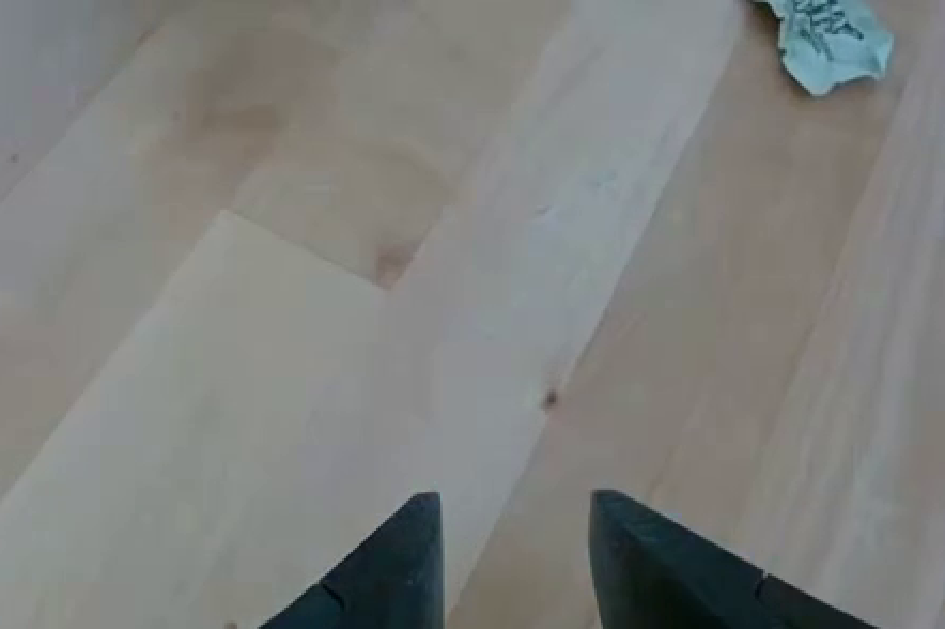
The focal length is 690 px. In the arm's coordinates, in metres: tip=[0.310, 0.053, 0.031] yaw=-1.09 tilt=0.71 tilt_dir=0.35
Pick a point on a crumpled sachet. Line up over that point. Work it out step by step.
Crumpled sachet: pixel (828, 39)
Where the gripper would land: (477, 546)
Gap right in the image ≈ 0.102 m
Gap up in the image ≈ 0.142 m
Image right, in the arm's axes = (cos(yaw), sin(yaw)) = (cos(-1.09), sin(-1.09)) = (0.462, -0.887)
Image up, in the arm's axes = (-sin(yaw), cos(yaw)) = (0.887, 0.462)
Move = gap right × image right + gap up × image up = 0.102 × (0.462, -0.887) + 0.142 × (0.887, 0.462) = (0.173, -0.025) m
Goal = tip + move = (0.310, 0.053) + (0.173, -0.025) = (0.483, 0.028) m
Distance to move = √(0.173² + (-0.025)²) = 0.175 m
Lined up already (within 0.02 m)? 0.175 ≥ 0.02, so no
